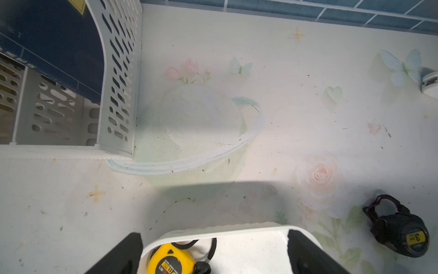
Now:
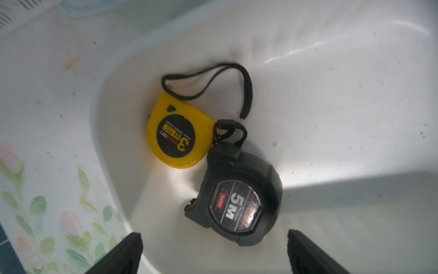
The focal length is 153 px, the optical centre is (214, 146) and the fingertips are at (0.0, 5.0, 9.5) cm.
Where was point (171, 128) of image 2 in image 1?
[167, 265]
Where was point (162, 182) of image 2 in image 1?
out of view
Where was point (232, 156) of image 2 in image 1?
out of view
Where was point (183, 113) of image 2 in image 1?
[177, 256]
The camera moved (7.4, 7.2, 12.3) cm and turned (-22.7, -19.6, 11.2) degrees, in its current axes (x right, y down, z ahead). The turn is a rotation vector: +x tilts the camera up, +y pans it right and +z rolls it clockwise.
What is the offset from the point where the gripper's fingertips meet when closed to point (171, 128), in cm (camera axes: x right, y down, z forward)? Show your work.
Same point in image 1: (167, 265)
Lens distortion: small
Corrected for the turn = (167, 265) rotated by (22.7, 19.6, -11.2) degrees = (238, 187)
Parallax in x = 238 - 171 = 67 px
Pixels from centre = 238 - 214 = 24 px
Depth = (focal length * move right - pixels from centre * move ahead) / parallax = (153 * 7.4 - 24 * 12.3) / 67 = (1132.2 - 295.2) / 67 = 837 / 67 = 12.5 cm
Right of the camera = (x - centre x) * depth / focal length = (171 - 214) * 12.5 / 153 = -3.5 cm
Down from the camera = (y - centre y) * depth / focal length = (128 - 146) * 12.5 / 153 = -1.5 cm
Offset = (right, down, depth) - fingertips = (-3.5, -1.5, 12.5) - (0.0, 5.0, 9.5) = (-3.5, -6.5, 3.0) cm
Between the fingers? no
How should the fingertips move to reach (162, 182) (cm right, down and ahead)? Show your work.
Same point in image 1: out of view, so can't triangulate
Depth ≈ 15.5 cm
Right of the camera ≈ -5.3 cm
Down from the camera ≈ 3.3 cm
Offset = (right, down, depth) - fingertips = (-5.3, 3.3, 15.5) - (0.0, 5.0, 9.5) = (-5.3, -1.7, 6.0) cm
Between the fingers? no
